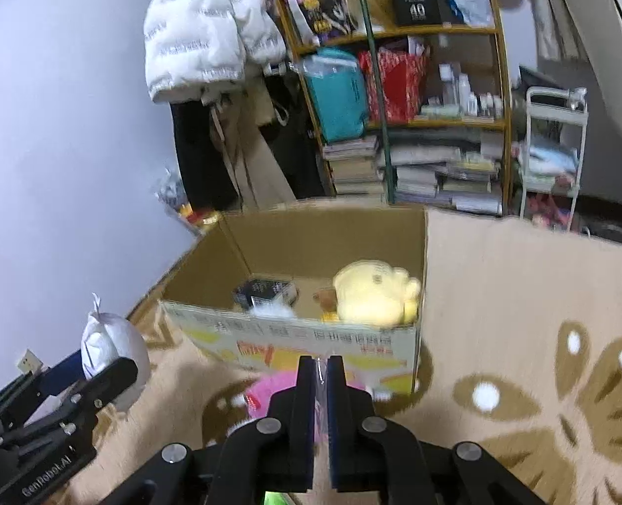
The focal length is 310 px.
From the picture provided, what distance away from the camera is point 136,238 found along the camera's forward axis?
1118 mm

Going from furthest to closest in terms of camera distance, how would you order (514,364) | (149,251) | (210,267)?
(149,251) > (210,267) > (514,364)

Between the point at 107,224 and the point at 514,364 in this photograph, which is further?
the point at 107,224

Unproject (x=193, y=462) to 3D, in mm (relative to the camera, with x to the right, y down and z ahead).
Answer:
(-29, 50, 57)

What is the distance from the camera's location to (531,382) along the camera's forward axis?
218 mm

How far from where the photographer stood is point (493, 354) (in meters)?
0.256

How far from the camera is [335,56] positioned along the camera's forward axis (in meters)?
0.863

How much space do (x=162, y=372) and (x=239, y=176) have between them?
3.031ft

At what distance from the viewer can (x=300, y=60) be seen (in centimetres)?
89.7

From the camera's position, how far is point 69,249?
2.865ft

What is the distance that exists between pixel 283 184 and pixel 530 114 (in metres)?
0.900

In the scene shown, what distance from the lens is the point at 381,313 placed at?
0.632ft

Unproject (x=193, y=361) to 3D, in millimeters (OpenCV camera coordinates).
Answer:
(-151, 135, 352)

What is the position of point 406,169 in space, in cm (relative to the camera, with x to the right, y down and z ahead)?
(34.3, -30.9, 104.8)

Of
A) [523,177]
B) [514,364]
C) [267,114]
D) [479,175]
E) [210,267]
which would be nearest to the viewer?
[514,364]

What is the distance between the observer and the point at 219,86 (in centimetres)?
87.5

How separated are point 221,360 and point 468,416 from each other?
27.0 centimetres

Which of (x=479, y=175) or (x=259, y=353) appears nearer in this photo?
(x=259, y=353)

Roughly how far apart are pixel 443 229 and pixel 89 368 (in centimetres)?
46.4

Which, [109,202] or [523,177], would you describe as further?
[109,202]

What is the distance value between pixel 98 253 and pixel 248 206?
2.097 ft

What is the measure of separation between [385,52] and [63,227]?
1246mm

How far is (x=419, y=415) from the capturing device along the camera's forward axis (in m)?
0.234
